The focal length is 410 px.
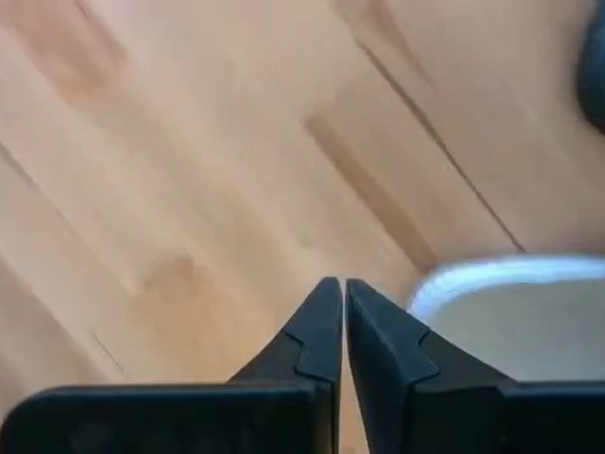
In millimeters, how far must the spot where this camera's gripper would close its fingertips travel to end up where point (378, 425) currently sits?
38

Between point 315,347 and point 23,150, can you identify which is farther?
point 23,150

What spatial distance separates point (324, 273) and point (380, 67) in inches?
3.98

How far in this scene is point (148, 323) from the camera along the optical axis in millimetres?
228

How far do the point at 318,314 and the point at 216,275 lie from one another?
0.142m

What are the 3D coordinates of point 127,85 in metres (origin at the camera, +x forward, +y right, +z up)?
(0.209, -0.088, 0.071)

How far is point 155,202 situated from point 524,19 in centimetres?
19.4

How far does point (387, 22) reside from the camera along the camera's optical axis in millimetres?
184

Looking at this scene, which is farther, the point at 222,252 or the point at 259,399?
the point at 222,252

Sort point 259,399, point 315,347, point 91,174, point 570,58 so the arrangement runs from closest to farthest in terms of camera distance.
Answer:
1. point 259,399
2. point 315,347
3. point 570,58
4. point 91,174

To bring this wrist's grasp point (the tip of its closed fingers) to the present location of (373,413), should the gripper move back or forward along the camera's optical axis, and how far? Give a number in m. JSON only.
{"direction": "back", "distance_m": 0.031}

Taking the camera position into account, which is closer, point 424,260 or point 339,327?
point 339,327

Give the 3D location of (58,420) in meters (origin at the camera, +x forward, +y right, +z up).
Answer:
(0.036, -0.021, -0.017)

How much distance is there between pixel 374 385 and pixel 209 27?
18.4 centimetres

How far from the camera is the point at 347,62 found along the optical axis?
0.623 ft

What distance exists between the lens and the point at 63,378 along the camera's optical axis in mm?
242

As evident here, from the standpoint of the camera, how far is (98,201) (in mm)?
221

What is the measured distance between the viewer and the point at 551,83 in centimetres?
17.7

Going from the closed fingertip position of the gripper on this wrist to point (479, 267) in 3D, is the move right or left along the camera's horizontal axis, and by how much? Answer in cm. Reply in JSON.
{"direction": "right", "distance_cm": 7.1}

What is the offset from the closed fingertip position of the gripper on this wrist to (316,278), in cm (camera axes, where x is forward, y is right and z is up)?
(9.9, -0.6, -0.7)

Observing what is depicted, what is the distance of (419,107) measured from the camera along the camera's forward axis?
0.616 feet

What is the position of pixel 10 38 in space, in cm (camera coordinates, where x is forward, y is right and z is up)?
(21.6, -15.1, 9.8)

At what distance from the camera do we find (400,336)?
0.073m

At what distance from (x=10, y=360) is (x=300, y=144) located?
0.214 meters

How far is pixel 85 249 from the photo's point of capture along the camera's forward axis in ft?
0.745

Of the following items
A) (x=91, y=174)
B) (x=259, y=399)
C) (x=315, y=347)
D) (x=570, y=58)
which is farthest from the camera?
(x=91, y=174)

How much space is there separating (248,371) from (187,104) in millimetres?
172
